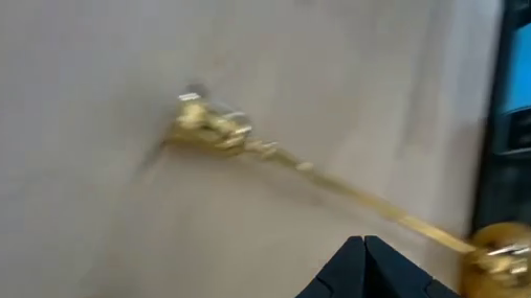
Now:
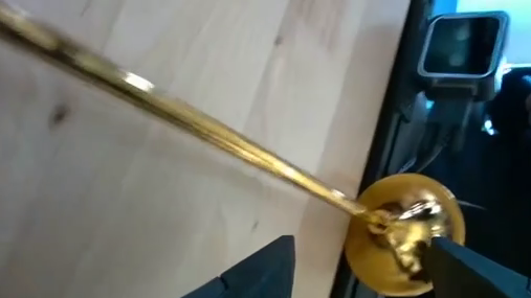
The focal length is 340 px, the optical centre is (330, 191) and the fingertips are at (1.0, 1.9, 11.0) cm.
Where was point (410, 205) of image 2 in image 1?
[501, 244]
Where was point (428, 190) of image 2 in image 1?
[518, 233]
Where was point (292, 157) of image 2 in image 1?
[413, 214]
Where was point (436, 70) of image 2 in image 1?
[515, 147]
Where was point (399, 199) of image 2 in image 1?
[495, 240]
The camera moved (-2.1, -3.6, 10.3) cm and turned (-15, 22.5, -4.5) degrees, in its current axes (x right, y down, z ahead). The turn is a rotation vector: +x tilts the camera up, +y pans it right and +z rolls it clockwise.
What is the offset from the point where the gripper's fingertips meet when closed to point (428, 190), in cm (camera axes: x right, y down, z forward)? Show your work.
Same point in image 1: (518, 233)
Lens distortion: small
Without the rotation = (518, 233) rotated by (15, -22.5, 4.5) degrees = (368, 151)
Parallax in x = 368 - 428 = -60 px
Pixels from centre = 368 - 330 = 38 px
Depth = (focal length * move right - pixels from centre * move ahead) / parallax = (340 * (-2.1) - 38 * 10.3) / (-60) = (-714 - 391.4) / (-60) = -1105.4 / (-60) = 18.4 cm
Right of the camera = (x - centre x) * depth / focal length = (428 - 330) * 18.4 / 340 = 5.3 cm
Down from the camera = (y - centre y) * depth / focal length = (190 - 191) * 18.4 / 340 = -0.1 cm
Offset = (right, down, depth) - fingertips = (5.3, -0.1, 18.4) - (1.0, 1.9, 11.0) = (4.3, -2.0, 7.4) cm
Between the fingers? no
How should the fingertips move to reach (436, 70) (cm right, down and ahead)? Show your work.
Same point in image 1: (515, 147)
Lens distortion: small
Without the rotation = (515, 147) rotated by (15, -22.5, 4.5) degrees = (378, 71)
Parallax in x = 378 - 436 = -58 px
Pixels from centre = 378 - 330 = 48 px
Depth = (focal length * move right - pixels from centre * move ahead) / parallax = (340 * (-2.1) - 48 * 10.3) / (-58) = (-714 - 494.4) / (-58) = -1208.4 / (-58) = 20.8 cm
Right of the camera = (x - centre x) * depth / focal length = (436 - 330) * 20.8 / 340 = 6.5 cm
Down from the camera = (y - centre y) * depth / focal length = (70 - 191) * 20.8 / 340 = -7.4 cm
Offset = (right, down, depth) - fingertips = (6.5, -7.4, 20.8) - (1.0, 1.9, 11.0) = (5.5, -9.3, 9.8) cm
Between the fingers? no
